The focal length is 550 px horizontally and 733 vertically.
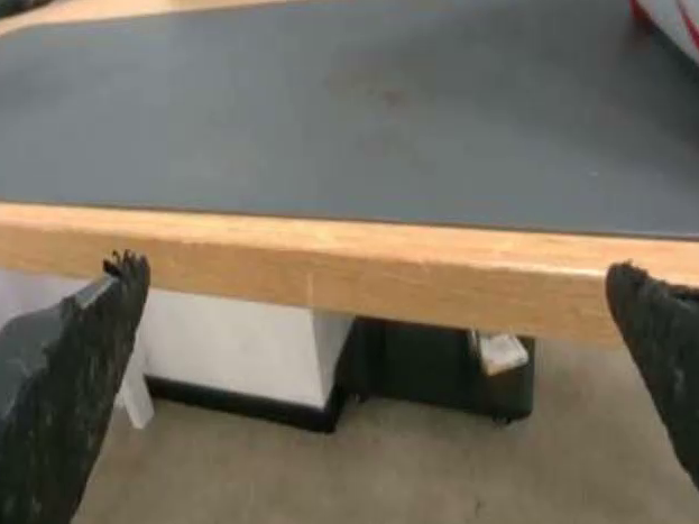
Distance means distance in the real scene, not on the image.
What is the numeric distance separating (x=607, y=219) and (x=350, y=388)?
3.588ft

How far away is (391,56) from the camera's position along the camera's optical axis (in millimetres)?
396

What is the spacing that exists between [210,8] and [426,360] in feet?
2.707

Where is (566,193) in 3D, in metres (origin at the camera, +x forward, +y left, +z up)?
(0.228, -0.088, 0.021)

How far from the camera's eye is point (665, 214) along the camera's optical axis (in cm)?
20.8

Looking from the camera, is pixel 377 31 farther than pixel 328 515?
No

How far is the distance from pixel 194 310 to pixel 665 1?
112.3cm

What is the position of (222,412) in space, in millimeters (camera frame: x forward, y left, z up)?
(1330, 313, -278)

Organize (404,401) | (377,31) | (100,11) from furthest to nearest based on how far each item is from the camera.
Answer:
(404,401), (100,11), (377,31)

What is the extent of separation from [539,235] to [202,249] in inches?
5.66

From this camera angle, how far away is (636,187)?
22.3 cm

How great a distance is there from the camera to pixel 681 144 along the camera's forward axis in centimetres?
24.4

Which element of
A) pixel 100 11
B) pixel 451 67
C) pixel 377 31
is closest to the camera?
pixel 451 67

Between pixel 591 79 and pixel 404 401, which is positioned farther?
pixel 404 401

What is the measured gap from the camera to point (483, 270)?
20.9 cm

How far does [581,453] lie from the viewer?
1118 mm

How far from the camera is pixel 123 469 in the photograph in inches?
48.21

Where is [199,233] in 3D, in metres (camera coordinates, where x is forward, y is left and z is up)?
(0.248, 0.069, 0.010)

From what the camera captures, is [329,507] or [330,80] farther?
[329,507]

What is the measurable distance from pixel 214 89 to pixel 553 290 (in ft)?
0.928

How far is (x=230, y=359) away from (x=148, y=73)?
884 millimetres

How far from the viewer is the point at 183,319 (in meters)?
1.288

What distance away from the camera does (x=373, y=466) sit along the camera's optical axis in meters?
1.158
